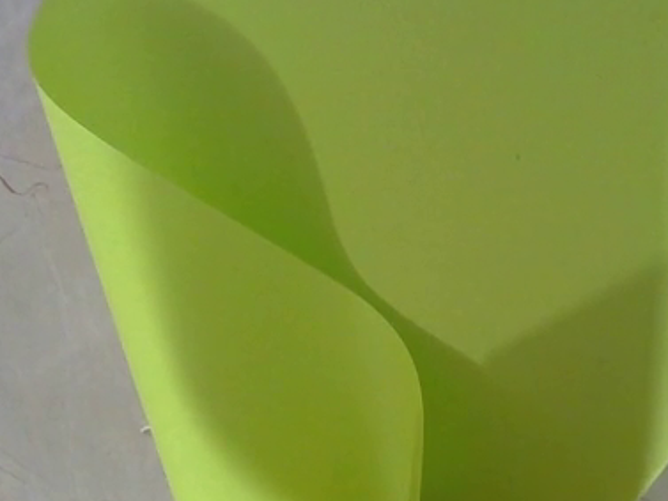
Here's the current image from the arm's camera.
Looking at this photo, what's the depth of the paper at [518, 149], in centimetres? Estimated at 7.3 cm.
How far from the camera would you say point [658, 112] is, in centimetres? About 6.5 cm from the camera.
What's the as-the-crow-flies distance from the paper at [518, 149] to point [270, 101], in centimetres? 3.3 cm or so.
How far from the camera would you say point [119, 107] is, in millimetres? Its depth is about 106 mm.
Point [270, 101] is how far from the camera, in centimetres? About 9.0 cm.
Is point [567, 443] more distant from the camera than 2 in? Yes
